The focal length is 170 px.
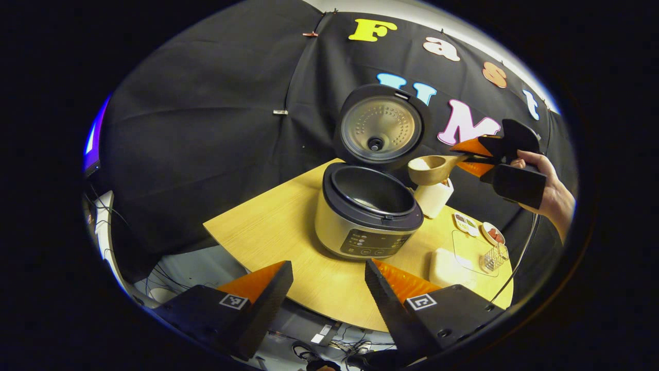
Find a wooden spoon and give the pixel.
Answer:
(435,169)

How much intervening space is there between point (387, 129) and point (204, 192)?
0.830 meters

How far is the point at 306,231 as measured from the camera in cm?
39.7

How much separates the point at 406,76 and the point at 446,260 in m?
0.962

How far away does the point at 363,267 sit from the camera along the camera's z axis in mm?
332

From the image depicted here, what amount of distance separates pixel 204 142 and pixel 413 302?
81.5cm

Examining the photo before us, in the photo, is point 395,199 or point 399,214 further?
point 395,199

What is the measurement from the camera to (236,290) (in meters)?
0.076

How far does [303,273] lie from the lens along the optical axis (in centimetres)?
28.5

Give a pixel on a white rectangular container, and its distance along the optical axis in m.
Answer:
[447,265], 0.309 m

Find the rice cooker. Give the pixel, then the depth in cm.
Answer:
[368,216], 27.2 cm

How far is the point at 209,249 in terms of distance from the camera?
0.876 meters

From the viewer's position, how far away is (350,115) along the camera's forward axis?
13.84 inches

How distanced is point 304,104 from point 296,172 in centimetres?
49.6

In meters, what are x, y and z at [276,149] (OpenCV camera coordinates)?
(-0.349, -0.282, 0.995)

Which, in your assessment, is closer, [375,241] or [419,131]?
[375,241]

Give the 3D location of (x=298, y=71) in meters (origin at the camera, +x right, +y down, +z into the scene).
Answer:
(-0.201, -0.830, 0.767)

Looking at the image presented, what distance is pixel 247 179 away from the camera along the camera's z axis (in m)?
0.883

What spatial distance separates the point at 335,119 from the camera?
0.857 m

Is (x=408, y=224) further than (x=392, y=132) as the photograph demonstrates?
No
